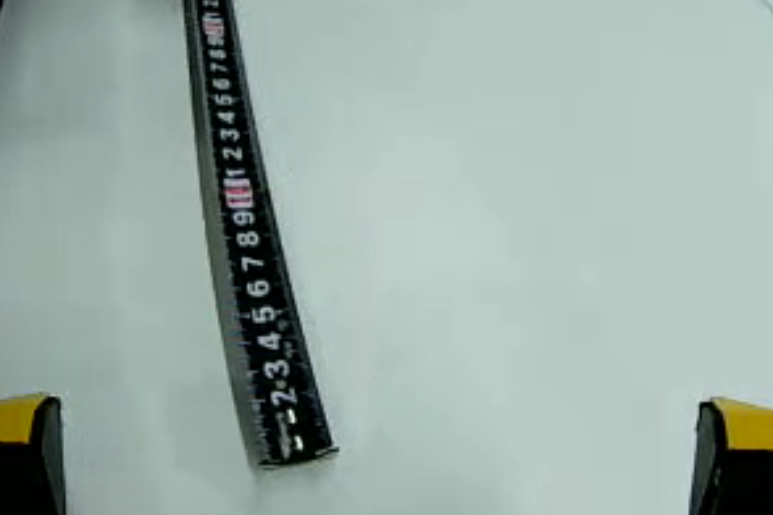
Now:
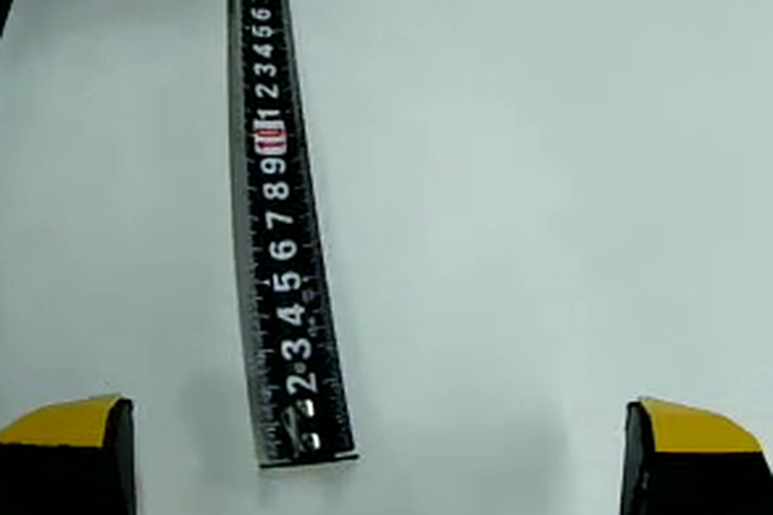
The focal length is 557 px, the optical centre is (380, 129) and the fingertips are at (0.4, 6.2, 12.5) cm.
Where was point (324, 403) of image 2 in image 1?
[304, 411]
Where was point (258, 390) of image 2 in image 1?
[246, 404]
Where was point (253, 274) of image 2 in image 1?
[235, 309]
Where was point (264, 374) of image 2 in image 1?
[251, 391]
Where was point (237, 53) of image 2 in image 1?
[205, 121]
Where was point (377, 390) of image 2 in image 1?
[349, 398]
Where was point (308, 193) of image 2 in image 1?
[276, 240]
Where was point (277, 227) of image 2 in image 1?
[251, 269]
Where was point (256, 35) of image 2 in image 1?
[219, 103]
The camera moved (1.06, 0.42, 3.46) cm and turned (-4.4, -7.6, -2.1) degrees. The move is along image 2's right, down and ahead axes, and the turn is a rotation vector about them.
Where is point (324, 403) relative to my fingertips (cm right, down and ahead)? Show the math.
Match in image 1: (304, 411)
Lens distortion: too large to triangulate
Depth ≈ 13.4 cm
Right of the camera ≈ -1.5 cm
Down from the camera ≈ 7.2 cm
From the fingertips = (right, down, depth) − fingertips = (-1.5, 7.2, 13.4) − (0.4, 6.2, 12.5) = (-1.9, 1.0, 0.9) cm
Would the fingertips close on that exact spot? maybe
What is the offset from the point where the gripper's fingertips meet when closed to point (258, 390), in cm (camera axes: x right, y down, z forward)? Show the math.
Match in image 1: (246, 404)
Lens distortion: too large to triangulate
Depth ≈ 13.7 cm
Right of the camera ≈ -3.3 cm
Down from the camera ≈ 7.1 cm
From the fingertips = (right, down, depth) − fingertips = (-3.3, 7.1, 13.7) − (0.4, 6.2, 12.5) = (-3.7, 0.9, 1.2) cm
Would the fingertips close on that exact spot? maybe
